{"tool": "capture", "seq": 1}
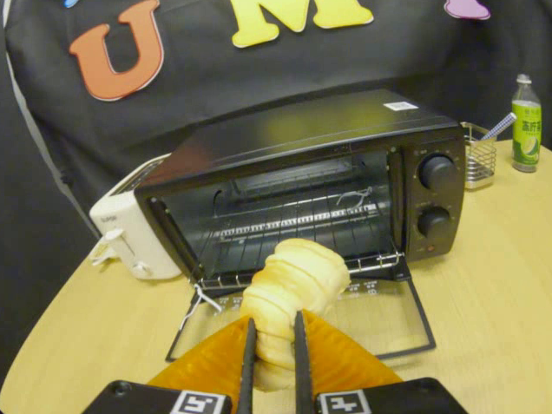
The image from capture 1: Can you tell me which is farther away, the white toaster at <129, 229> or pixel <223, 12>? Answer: pixel <223, 12>
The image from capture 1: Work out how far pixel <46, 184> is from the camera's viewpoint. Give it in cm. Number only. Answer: 67.9
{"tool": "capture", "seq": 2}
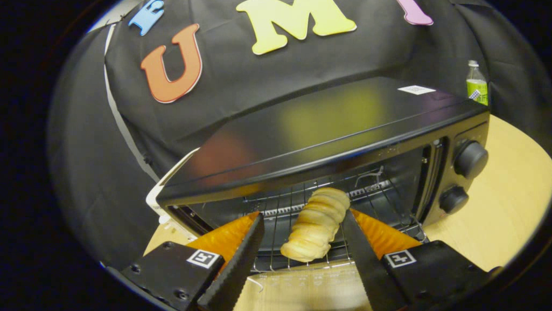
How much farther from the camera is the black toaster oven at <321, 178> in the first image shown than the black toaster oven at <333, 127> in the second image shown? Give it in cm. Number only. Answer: 34.9
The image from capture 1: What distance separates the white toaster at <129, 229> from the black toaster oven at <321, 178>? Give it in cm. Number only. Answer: 31.8
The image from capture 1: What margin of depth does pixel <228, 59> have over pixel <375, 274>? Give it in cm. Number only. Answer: 26.7
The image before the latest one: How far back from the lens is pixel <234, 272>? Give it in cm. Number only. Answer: 33.8
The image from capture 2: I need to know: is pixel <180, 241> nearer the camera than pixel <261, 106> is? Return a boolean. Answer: True
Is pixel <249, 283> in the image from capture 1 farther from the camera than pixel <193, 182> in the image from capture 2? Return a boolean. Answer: True
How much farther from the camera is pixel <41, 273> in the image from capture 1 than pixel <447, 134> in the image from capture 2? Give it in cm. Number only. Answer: 54.1
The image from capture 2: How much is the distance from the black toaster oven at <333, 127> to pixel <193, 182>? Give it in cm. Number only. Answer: 12.7
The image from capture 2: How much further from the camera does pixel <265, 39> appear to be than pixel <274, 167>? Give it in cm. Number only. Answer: 31.5
